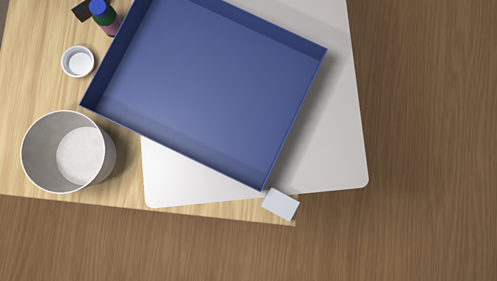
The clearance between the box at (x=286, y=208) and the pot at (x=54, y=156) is 11.3 inches.
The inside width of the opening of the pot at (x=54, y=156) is 5.5 inches.
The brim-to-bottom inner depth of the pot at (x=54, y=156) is 4.1 inches.
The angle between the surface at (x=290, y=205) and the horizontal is 0°.
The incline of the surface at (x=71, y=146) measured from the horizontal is 0°.
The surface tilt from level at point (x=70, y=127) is 82°.
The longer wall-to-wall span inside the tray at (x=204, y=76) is 14.2 inches.
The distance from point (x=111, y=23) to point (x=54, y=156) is 10.9 inches.
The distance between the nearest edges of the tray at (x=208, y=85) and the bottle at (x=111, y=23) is 0.8 inches.
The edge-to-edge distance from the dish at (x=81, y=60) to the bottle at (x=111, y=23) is 1.8 inches.
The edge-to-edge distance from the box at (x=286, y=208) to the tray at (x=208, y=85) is 0.5 inches.
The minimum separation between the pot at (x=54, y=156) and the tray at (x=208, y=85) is 0.5 inches.
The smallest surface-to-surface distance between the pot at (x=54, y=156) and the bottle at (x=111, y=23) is 6.9 inches.
